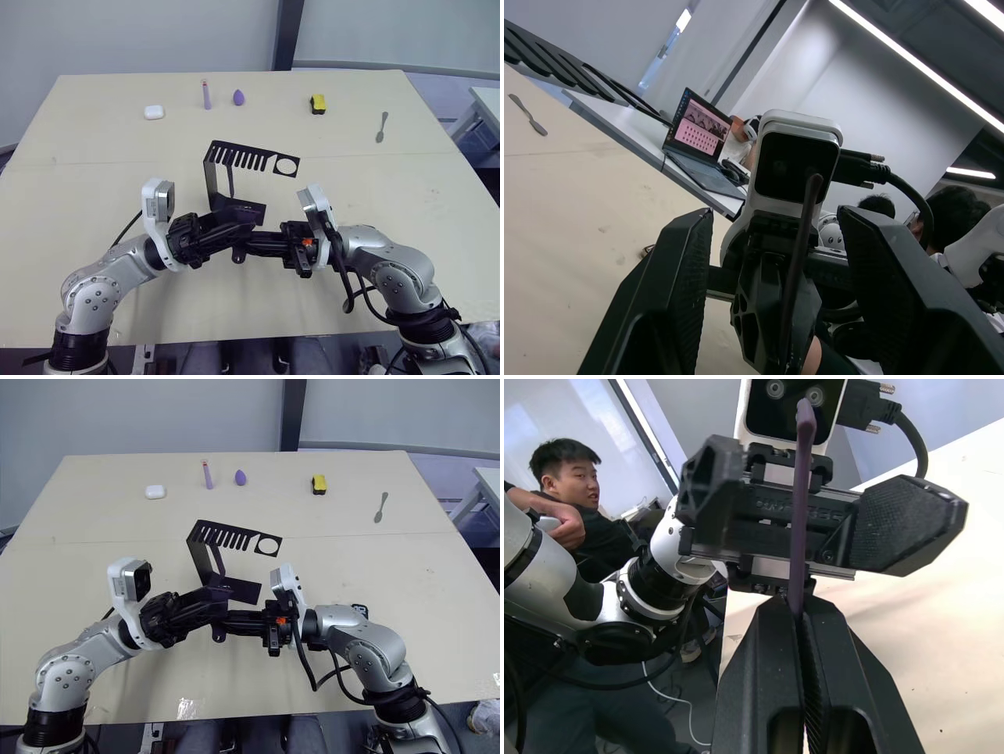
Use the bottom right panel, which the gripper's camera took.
Are the camera and pixel (763, 626) separated by more than 0.04 m? -> Yep
Estimate the distance that separates pixel (648, 646) and pixel (526, 529). In meters, please. -> Approx. 0.140 m
Pixel (589, 714) is how far from the camera, in meters? -> Approx. 0.689 m
What's the distance from my viewpoint to pixel (570, 568), in meters? -> Approx. 0.273 m
From pixel (750, 544), how far is pixel (570, 568), in meters? -> Approx. 0.207 m
In this picture, how far from the camera is pixel (526, 529), in meters? -> Approx. 0.241 m
